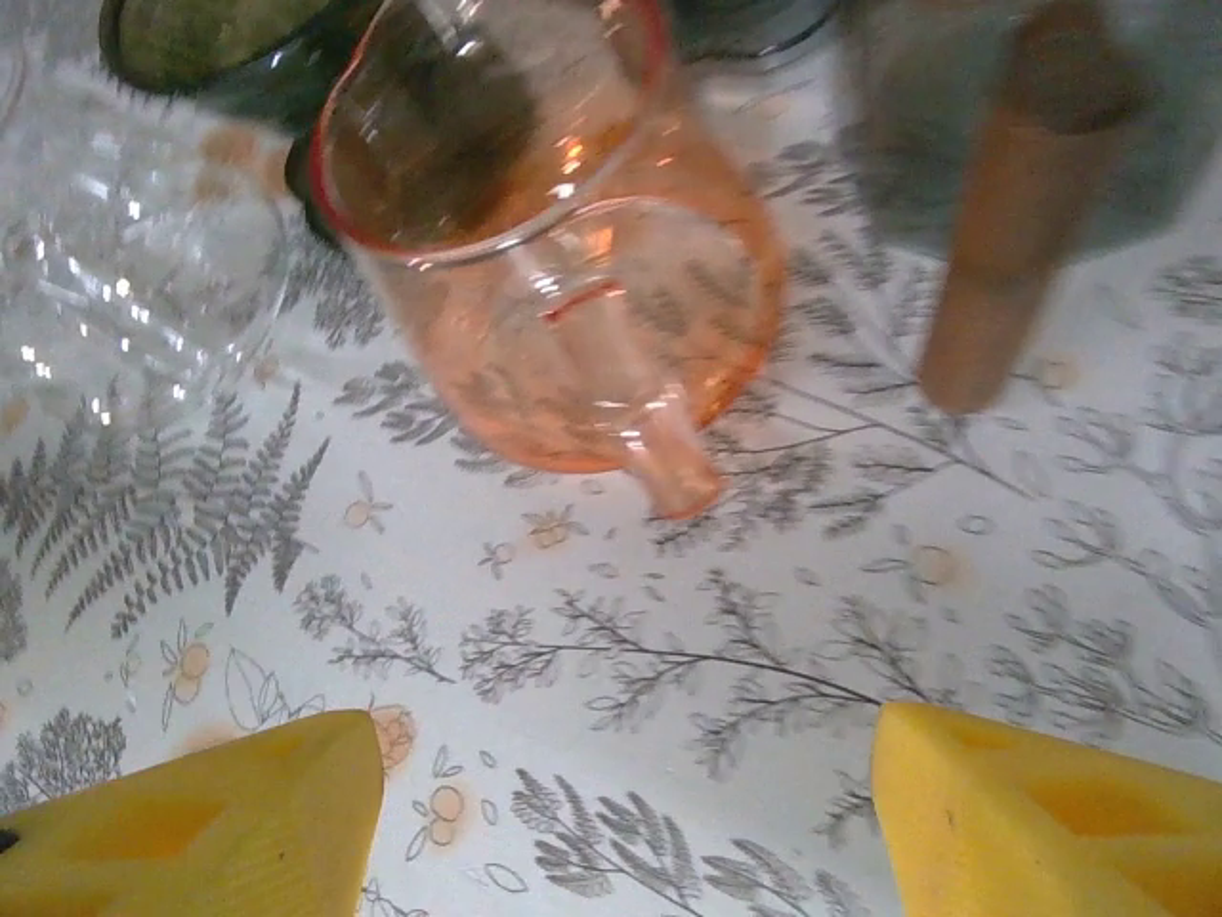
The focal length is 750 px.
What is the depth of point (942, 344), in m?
0.15
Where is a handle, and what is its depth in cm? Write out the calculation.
Location: (1012, 230)
Opposite edges: (964, 188), (1081, 227)
Span in pixels = √((1081 - 964)² + (227 - 188)²) = 123 px
Real span ≈ 1.8 cm
Distance = focal length · real span / span in pixels = 750 · 1.8 / 123 = 11.0 cm
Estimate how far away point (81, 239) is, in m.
0.32
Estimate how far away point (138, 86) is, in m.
0.20
